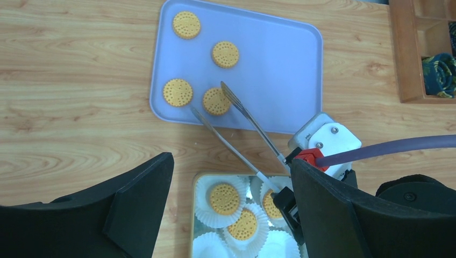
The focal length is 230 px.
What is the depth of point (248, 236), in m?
0.377
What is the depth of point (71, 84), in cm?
36.0
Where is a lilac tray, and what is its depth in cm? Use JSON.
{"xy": [274, 78], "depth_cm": 43.4}
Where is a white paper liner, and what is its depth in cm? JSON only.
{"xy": [215, 220], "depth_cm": 35.5}
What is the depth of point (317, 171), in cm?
11.4
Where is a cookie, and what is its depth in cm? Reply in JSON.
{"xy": [185, 21], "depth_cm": 40.1}
